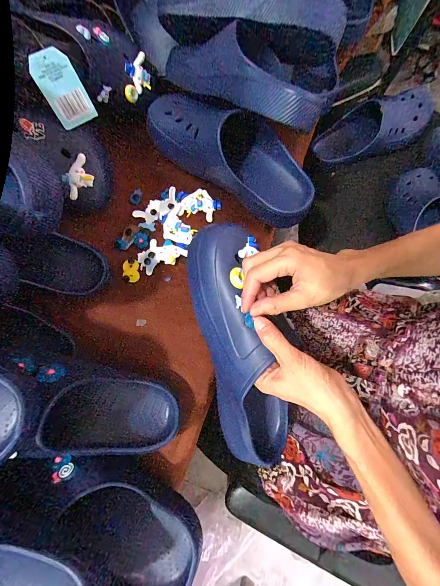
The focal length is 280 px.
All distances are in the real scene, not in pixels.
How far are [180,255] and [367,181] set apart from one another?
54.1cm

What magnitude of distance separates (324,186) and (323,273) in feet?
1.762

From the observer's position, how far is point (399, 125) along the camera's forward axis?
665mm

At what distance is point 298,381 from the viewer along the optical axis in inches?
10.32

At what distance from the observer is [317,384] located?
0.259 metres

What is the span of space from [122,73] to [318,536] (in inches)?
30.30

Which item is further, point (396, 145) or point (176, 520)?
point (396, 145)

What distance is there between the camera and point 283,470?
1.365 feet

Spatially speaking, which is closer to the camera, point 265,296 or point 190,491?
point 265,296

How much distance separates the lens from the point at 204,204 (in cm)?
45.9

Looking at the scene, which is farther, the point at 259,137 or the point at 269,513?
the point at 269,513

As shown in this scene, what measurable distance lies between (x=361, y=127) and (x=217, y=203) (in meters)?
0.470

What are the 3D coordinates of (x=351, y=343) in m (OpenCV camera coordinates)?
(0.204, 0.078, 0.429)

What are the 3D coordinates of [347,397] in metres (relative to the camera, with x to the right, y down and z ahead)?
(0.122, 0.101, 0.265)

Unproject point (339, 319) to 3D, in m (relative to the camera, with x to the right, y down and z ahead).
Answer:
(0.198, 0.044, 0.457)

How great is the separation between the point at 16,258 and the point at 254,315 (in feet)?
1.035

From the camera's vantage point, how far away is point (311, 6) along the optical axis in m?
0.341

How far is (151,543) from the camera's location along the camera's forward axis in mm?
312

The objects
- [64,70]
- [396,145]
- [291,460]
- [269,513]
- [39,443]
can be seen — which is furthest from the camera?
[396,145]

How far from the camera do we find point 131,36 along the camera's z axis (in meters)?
0.493

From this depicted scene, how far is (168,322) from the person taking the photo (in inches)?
16.57

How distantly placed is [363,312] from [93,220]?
17.81 inches

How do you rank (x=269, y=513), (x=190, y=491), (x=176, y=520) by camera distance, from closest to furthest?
(x=176, y=520) → (x=269, y=513) → (x=190, y=491)
